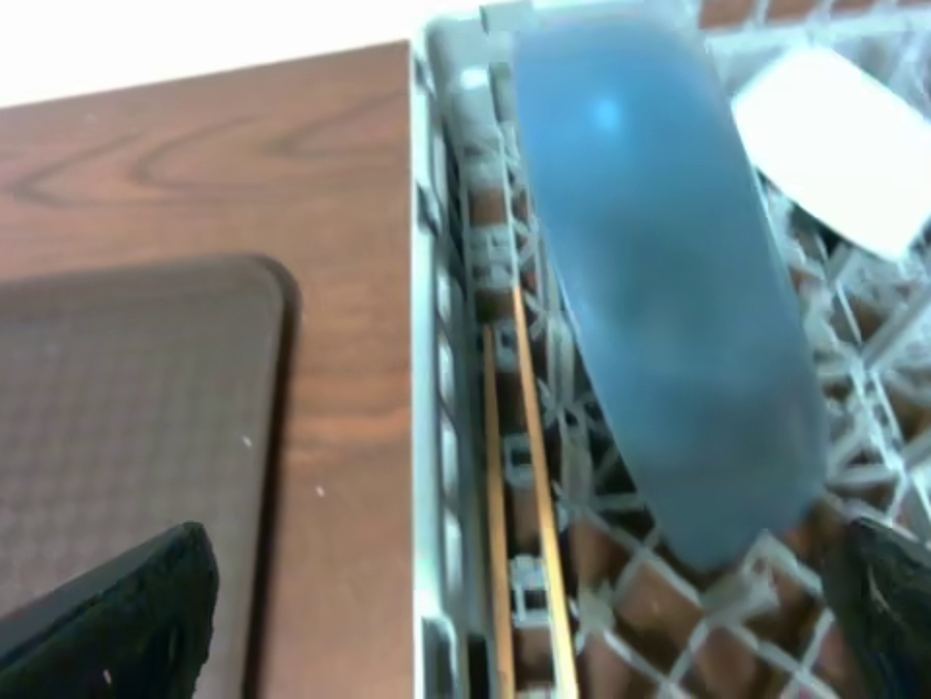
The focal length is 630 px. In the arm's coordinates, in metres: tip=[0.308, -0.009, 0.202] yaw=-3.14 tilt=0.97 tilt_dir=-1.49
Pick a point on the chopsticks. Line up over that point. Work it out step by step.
Chopsticks: at (544, 501)
Spot straight below the gripper: (563, 671)
Error right in the image ≈ -0.008 m
Error up in the image ≈ 0.072 m
Image right, in the arm's axes = (cos(yaw), sin(yaw)) = (cos(-3.14), sin(-3.14)) = (-1.000, -0.002)
Image up, in the arm's axes = (-sin(yaw), cos(yaw)) = (0.002, -1.000)
Move = error right × image right + error up × image up = -0.008 × (-1.000, -0.002) + 0.072 × (0.002, -1.000) = (0.008, -0.072) m
New position = tip + move = (0.308, -0.009) + (0.008, -0.072) = (0.316, -0.081) m
Distance to move = √(0.008² + (-0.072)²) = 0.072 m
Already lined up (within 0.02 m)? 0.072 ≥ 0.02, so no
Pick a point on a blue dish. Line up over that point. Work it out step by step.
Blue dish: at (675, 313)
Spot straight below the gripper: (563, 671)
Error right in the image ≈ 0.034 m
Error up in the image ≈ 0.063 m
Image right, in the arm's axes = (cos(yaw), sin(yaw)) = (cos(-3.14), sin(-3.14)) = (-1.000, -0.002)
Image up, in the arm's axes = (-sin(yaw), cos(yaw)) = (0.002, -1.000)
Move = error right × image right + error up × image up = 0.034 × (-1.000, -0.002) + 0.063 × (0.002, -1.000) = (-0.034, -0.063) m
New position = tip + move = (0.308, -0.009) + (-0.034, -0.063) = (0.274, -0.072) m
Distance to move = √((-0.034)² + (-0.063)²) = 0.072 m
Already lined up (within 0.02 m)? 0.072 ≥ 0.02, so no
